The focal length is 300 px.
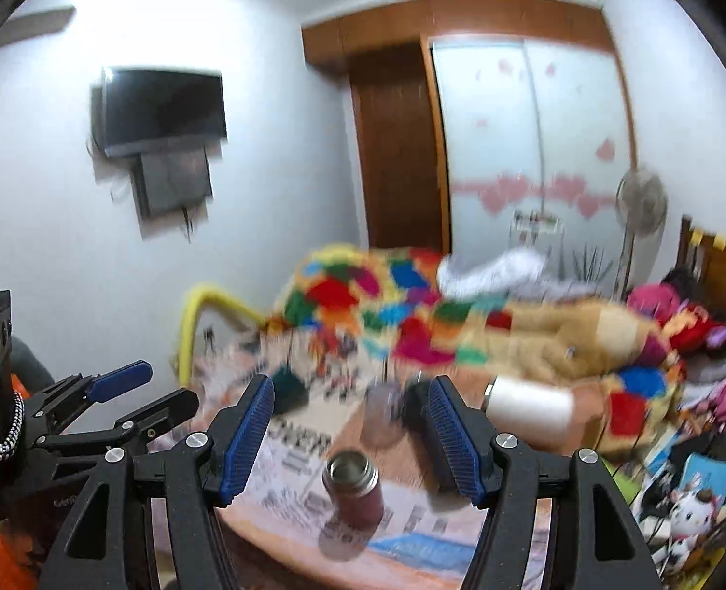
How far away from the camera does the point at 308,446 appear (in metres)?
0.431

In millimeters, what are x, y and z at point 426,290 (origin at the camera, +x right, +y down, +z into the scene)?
(247, -17, 1138)

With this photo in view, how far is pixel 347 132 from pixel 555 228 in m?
2.197

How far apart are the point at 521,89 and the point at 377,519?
239.2 centimetres

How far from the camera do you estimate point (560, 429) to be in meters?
0.316

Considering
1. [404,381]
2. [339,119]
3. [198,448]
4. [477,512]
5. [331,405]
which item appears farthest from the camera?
[339,119]

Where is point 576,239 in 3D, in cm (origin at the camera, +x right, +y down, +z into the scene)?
(155.5, -41.9, 173.6)

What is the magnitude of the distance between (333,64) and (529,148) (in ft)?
5.913

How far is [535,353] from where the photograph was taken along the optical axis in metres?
0.643

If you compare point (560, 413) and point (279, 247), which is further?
point (279, 247)

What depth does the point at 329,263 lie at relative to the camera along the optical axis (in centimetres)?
111.8

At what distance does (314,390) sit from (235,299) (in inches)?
46.66

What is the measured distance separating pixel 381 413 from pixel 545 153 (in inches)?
83.31

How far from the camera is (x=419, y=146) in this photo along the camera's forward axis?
255.7 centimetres

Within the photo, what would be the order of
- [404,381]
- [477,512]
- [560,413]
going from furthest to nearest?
[404,381] → [560,413] → [477,512]

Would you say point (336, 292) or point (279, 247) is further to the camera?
point (279, 247)

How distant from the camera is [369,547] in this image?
10.46 inches

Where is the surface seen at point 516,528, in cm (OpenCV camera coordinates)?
(3.3, 4.8, 4.2)

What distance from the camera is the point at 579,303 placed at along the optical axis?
0.679m

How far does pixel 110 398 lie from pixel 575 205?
239.0 centimetres

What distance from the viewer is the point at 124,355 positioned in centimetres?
99.8

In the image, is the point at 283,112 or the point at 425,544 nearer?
the point at 425,544

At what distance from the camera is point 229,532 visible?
289mm
